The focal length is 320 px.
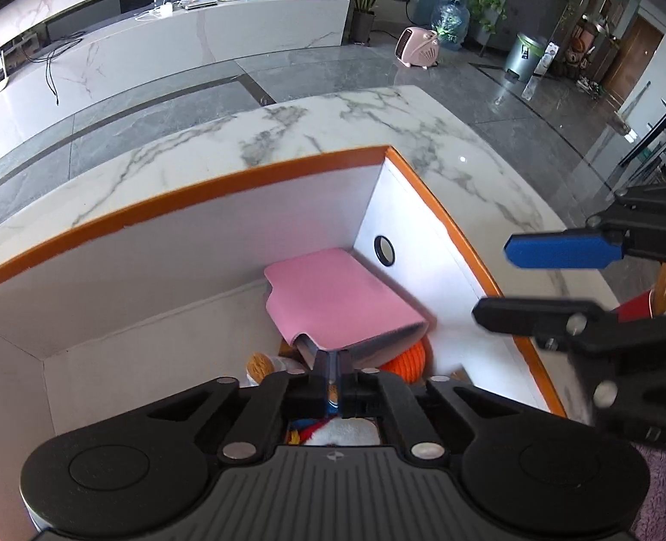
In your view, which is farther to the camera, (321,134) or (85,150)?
(85,150)

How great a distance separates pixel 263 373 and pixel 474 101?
1.745 meters

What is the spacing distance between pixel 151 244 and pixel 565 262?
0.206 meters

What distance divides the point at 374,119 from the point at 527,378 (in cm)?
36.6

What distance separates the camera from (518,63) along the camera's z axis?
178.9cm

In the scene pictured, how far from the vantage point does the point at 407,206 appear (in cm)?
18.1

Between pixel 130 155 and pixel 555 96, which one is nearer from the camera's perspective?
pixel 130 155

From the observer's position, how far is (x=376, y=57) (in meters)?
1.456

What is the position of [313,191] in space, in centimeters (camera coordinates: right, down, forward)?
(-1.1, -4.6, 18.2)

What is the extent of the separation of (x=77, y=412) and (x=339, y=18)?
185.0cm

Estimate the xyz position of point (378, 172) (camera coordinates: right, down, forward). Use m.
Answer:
(0.028, -0.061, 0.190)

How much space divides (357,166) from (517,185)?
1.048ft

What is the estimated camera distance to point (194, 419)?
0.231 feet

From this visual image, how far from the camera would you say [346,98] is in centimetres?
41.2

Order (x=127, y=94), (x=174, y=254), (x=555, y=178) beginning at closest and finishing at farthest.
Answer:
(x=174, y=254) → (x=127, y=94) → (x=555, y=178)

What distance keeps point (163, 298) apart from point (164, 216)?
81mm

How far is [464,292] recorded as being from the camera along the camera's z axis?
16.0cm

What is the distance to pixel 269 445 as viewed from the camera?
0.207ft

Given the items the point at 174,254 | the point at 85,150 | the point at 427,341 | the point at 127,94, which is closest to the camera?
the point at 174,254

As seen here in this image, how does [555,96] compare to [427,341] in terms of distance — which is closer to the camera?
[427,341]

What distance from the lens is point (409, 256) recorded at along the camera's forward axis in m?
0.197

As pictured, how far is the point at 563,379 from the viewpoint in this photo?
0.799ft

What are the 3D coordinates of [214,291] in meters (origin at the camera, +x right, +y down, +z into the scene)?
(-0.087, 0.015, 0.225)
